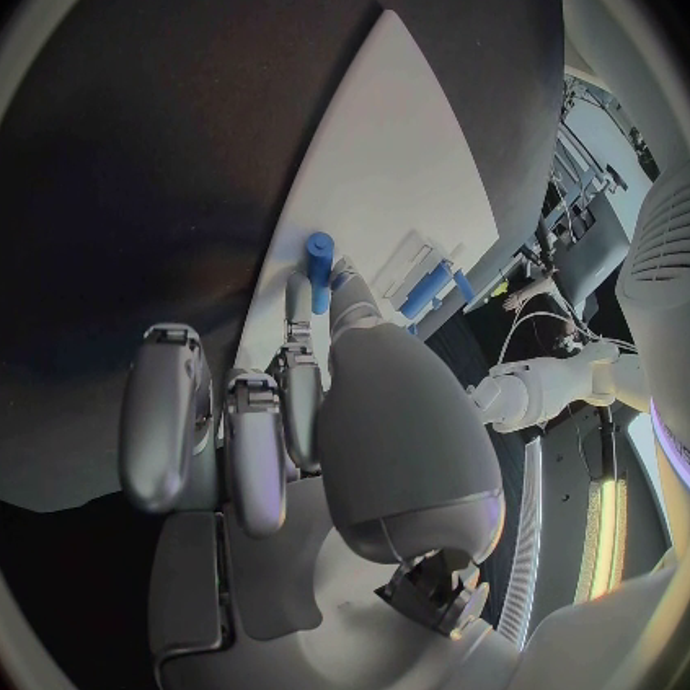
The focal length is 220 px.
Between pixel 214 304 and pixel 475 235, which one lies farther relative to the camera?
pixel 475 235

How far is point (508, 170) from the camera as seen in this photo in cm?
16.5

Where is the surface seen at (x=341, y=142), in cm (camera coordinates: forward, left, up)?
(7.6, 0.1, 6.7)

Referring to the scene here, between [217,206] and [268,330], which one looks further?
[268,330]

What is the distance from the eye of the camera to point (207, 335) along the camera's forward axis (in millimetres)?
119

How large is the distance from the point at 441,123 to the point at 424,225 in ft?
0.249

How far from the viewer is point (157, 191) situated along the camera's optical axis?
0.050 meters

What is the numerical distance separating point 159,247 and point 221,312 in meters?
0.052

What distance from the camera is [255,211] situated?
3.25 inches

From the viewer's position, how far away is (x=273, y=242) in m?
0.098

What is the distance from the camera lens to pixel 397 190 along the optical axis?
0.379 feet

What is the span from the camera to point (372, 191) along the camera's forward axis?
0.351 feet

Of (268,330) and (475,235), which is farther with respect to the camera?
(475,235)

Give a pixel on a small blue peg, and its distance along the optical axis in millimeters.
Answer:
[320,260], 108 millimeters

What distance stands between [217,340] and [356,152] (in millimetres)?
120

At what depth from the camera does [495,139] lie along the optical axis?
0.393 ft

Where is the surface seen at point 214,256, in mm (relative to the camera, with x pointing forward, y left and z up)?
(86, 59, 32)

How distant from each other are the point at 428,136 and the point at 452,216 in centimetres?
9.6
